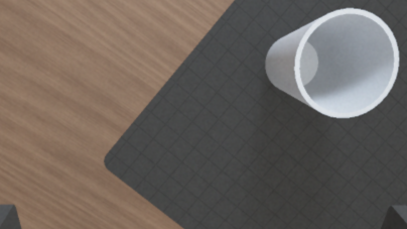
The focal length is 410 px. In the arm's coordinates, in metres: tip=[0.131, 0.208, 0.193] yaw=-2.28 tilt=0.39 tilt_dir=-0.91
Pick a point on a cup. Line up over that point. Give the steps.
Cup: pixel (336, 62)
Spot straight below the gripper: (157, 111)
Offset right in the picture: about 0.141 m
Offset up in the picture: about 0.041 m
Picture right, in the arm's axes = (cos(yaw), sin(yaw)) = (cos(-2.28), sin(-2.28)) = (-0.651, -0.759)
Picture up, in the arm's axes = (-sin(yaw), cos(yaw)) = (0.759, -0.651)
Move = offset right * picture right + offset up * picture up = 0.141 * (-0.651, -0.759) + 0.041 * (0.759, -0.651) = (-0.061, -0.134) m
New position = tip + move = (0.131, 0.208) + (-0.061, -0.134) = (0.070, 0.074) m
Length of the move = sqrt((-0.061)^2 + (-0.134)^2) = 0.147 m
Lined up already (within 0.02 m)? 0.147 >= 0.02, so no
